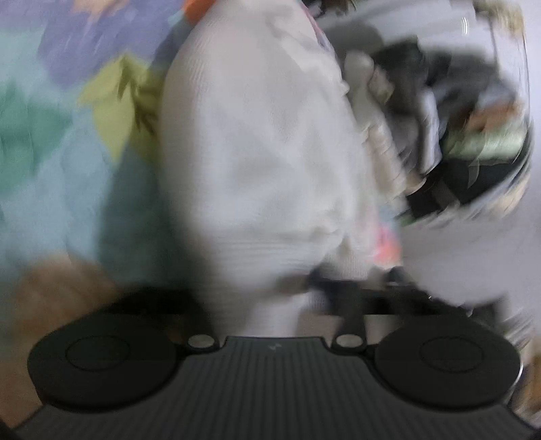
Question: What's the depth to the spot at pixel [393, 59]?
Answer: 37.9 inches or so.

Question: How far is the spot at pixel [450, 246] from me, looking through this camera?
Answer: The depth is 105.8 inches.

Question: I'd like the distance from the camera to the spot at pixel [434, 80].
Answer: The spot at pixel [434, 80] sits about 40.1 inches away.

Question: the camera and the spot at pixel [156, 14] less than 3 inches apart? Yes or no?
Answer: No

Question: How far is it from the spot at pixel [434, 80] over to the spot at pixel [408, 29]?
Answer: My estimate is 14.0 inches.

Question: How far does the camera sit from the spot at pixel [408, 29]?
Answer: Depth: 40.1 inches.

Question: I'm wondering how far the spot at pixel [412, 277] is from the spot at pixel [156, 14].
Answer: Approximately 134.1 inches.

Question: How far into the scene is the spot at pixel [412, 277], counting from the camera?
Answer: Looks like 110.5 inches.

